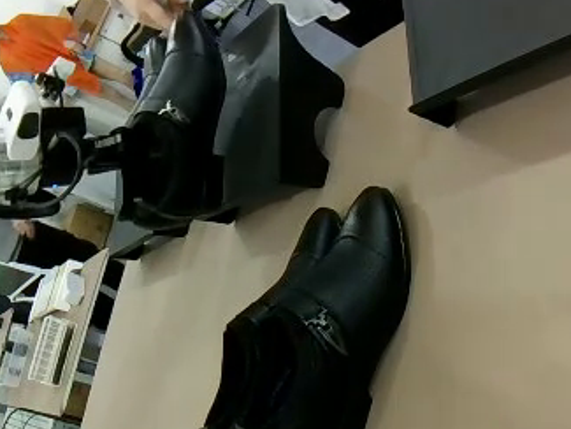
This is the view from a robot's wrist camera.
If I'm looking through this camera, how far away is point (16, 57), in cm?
472.6 cm from the camera.
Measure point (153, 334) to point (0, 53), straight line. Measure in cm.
Somewhere around 445.1 cm.
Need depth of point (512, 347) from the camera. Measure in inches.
Its depth is about 17.4 in.
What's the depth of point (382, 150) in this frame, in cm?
Point (382, 150) sits about 69.2 cm away.
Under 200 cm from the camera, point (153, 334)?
Yes
